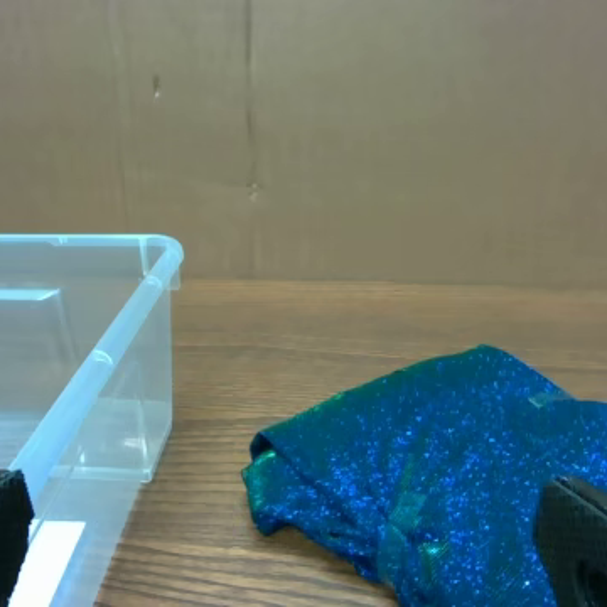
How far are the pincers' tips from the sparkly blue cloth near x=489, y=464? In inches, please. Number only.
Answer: 9.9
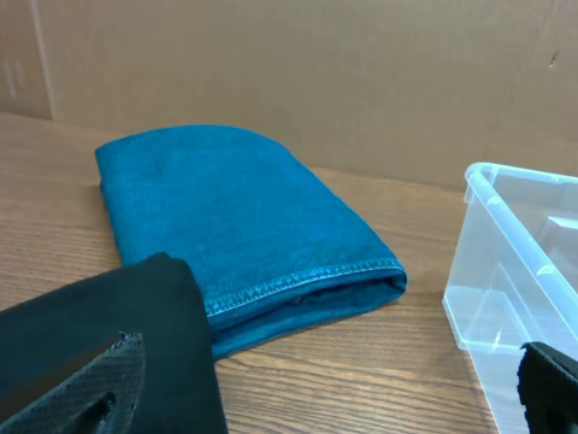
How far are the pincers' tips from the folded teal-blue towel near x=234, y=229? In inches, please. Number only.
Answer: 10.3
